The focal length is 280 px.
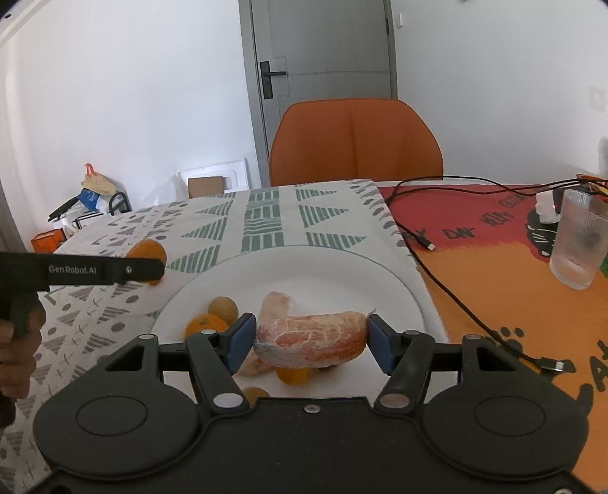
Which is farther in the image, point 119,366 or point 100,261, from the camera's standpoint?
point 100,261

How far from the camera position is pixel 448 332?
22.3 centimetres

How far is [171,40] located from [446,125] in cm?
162.9

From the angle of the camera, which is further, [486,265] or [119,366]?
[486,265]

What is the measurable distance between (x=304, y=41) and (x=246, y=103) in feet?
1.669

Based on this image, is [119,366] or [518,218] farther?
[518,218]

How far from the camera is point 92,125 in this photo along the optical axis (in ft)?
4.567

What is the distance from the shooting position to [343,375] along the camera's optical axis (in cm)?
18.7

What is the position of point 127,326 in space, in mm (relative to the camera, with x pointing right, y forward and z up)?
(-197, 249, -81)

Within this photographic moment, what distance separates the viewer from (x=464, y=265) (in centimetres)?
29.9

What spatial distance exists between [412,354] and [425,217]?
1.207 feet

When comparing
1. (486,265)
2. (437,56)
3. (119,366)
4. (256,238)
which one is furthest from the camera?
(437,56)

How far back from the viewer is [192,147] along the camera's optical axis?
5.240 ft

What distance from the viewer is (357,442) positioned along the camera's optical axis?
0.044 meters

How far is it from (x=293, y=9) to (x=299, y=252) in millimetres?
1677

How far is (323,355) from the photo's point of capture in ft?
0.380

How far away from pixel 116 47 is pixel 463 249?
84.62 inches

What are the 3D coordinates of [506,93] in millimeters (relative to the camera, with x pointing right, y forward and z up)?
(591, 610, 480)

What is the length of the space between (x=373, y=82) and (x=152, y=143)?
144.4cm

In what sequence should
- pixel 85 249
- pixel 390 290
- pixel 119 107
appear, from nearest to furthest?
pixel 390 290
pixel 85 249
pixel 119 107

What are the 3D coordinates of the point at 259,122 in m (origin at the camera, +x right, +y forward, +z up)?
(-0.313, 1.554, 0.764)

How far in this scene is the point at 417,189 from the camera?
495 mm

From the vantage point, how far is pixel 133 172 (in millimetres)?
1623
